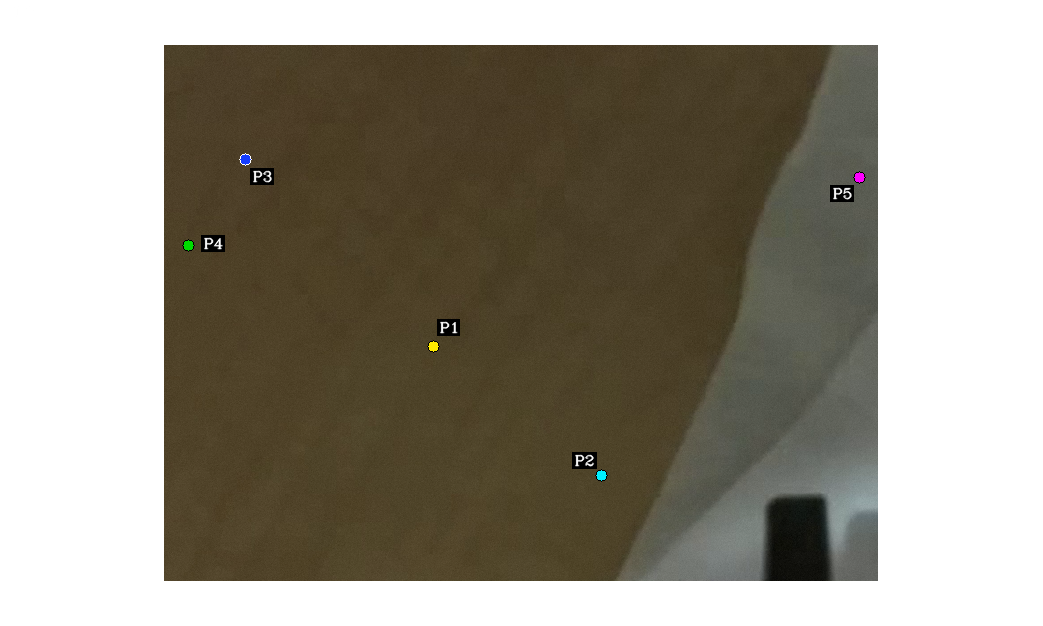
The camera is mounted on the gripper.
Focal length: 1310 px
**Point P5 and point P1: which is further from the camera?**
point P1

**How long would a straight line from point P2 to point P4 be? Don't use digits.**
nine centimetres

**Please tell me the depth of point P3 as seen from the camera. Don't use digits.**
twenty-five centimetres

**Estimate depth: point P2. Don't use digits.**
twenty-two centimetres

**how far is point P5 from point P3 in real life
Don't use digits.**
eleven centimetres

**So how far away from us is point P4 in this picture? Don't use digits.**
twenty-five centimetres

